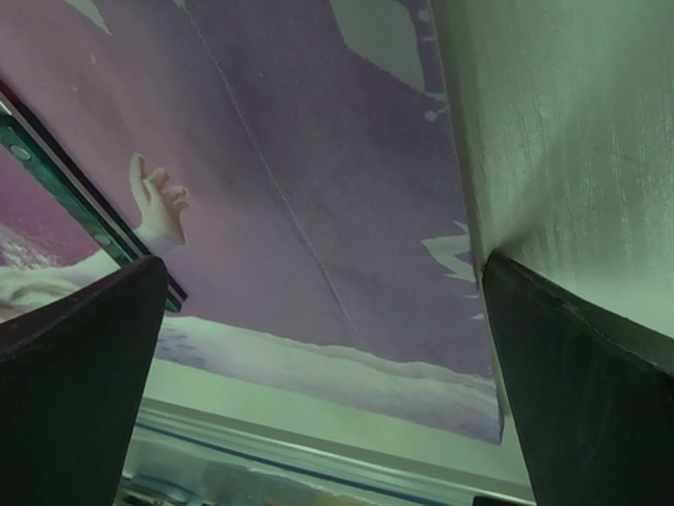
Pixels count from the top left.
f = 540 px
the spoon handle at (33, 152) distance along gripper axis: 3.4 centimetres
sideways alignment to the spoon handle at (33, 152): left: 8.8 centimetres
